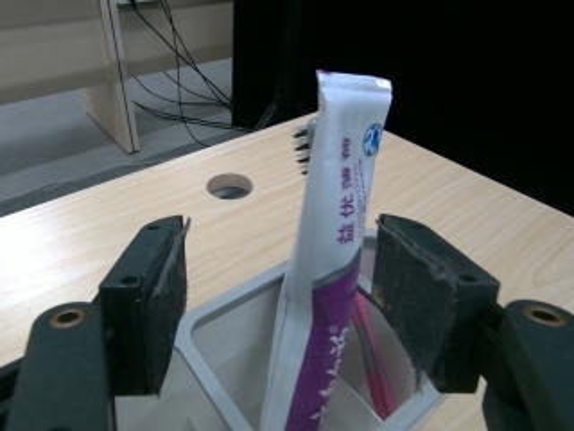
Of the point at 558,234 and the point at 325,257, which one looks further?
the point at 558,234

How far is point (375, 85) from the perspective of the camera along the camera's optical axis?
94 mm

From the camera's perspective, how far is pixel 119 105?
1561 millimetres

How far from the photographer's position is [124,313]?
2.66 inches

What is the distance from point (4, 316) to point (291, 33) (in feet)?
2.821

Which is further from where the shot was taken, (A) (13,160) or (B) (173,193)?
(A) (13,160)

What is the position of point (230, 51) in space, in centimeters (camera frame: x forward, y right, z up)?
(176.5, -26.2, 75.3)

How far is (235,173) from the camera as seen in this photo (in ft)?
1.459

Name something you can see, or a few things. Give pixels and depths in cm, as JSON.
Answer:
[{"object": "toothpaste tube", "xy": [332, 243], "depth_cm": 10.9}]

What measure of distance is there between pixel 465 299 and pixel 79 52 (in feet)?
5.311

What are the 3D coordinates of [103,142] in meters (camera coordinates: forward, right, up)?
(1.757, -0.866, 0.342)

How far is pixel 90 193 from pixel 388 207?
31.1 centimetres

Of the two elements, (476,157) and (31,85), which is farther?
(31,85)

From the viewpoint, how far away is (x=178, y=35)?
156.6 centimetres

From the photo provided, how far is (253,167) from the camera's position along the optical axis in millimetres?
455

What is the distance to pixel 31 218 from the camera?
353mm

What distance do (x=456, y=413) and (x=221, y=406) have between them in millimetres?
186

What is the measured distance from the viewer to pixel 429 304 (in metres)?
0.081
